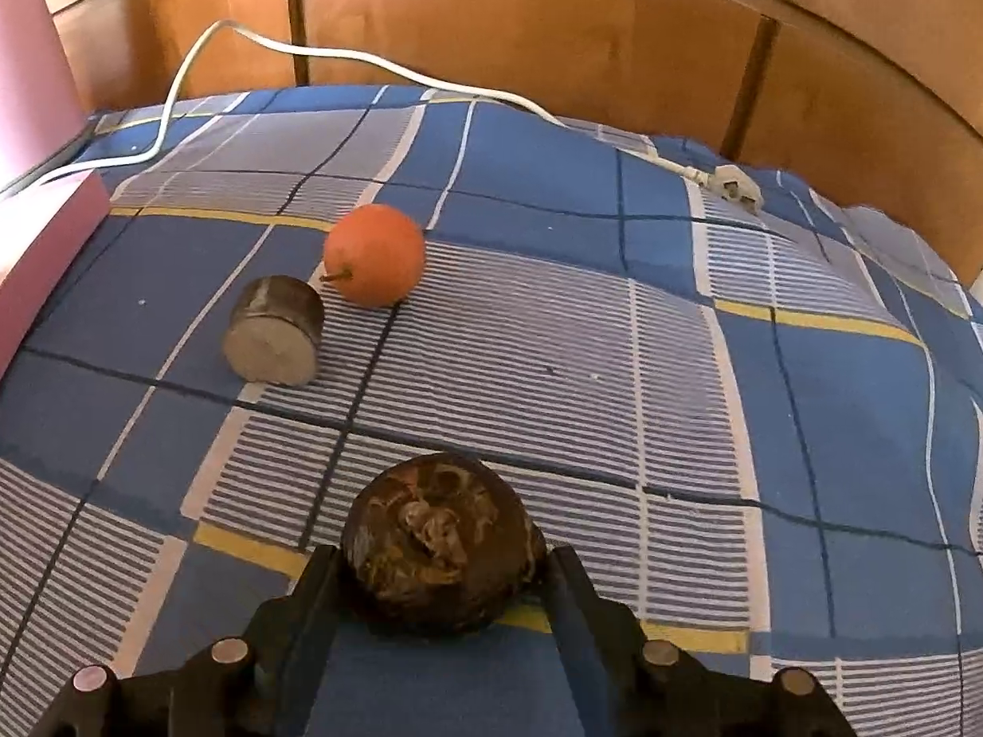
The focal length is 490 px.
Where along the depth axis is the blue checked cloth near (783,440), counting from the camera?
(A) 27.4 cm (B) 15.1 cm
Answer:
B
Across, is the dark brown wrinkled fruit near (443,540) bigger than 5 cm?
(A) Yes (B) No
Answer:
B
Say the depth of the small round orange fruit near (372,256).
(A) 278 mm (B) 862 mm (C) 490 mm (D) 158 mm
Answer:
D
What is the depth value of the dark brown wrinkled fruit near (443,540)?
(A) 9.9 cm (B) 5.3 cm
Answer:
A
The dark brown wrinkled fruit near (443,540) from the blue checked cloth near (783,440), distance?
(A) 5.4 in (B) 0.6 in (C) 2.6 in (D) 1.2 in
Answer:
A
